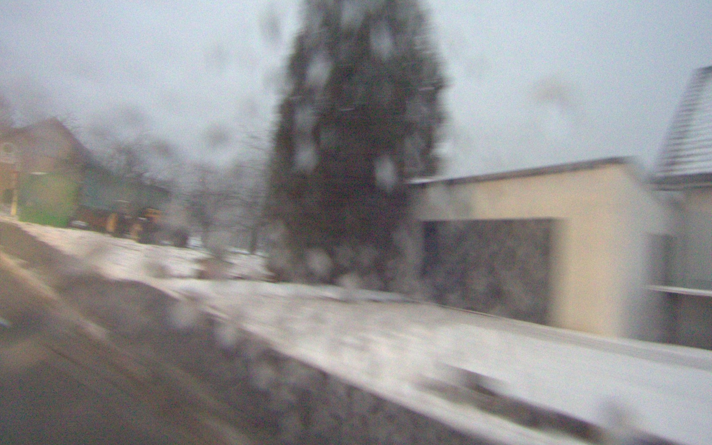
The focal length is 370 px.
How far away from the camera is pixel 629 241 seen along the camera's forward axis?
6.53 m

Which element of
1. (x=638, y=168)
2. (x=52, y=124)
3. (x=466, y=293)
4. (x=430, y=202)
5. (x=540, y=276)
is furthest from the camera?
(x=52, y=124)

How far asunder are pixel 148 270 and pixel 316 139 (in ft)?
15.2

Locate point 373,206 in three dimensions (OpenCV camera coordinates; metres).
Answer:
(0.42, -0.64, 9.33)

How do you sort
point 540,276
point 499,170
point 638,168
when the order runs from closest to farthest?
point 638,168 → point 540,276 → point 499,170

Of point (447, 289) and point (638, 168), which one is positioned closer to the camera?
point (638, 168)

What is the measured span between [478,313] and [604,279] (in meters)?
2.67

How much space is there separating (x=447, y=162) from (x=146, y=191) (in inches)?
468

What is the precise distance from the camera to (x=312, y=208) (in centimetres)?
854

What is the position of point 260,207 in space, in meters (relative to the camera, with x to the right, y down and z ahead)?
(-4.20, -1.01, 15.76)

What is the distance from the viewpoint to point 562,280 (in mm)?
7111

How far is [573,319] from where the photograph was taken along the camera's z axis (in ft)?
22.6

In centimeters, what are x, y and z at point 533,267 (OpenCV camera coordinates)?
(371, 71, 775)

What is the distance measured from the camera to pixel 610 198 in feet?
21.4

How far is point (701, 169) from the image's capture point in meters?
8.32

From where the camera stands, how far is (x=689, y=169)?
8.45 metres

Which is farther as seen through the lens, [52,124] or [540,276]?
[52,124]

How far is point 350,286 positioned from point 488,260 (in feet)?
11.1

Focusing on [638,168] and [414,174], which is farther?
[414,174]

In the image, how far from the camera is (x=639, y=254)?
22.5 feet

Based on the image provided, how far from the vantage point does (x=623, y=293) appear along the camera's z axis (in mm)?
6373

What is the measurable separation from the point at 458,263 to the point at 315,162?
4.30 m

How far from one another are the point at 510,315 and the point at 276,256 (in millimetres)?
5552
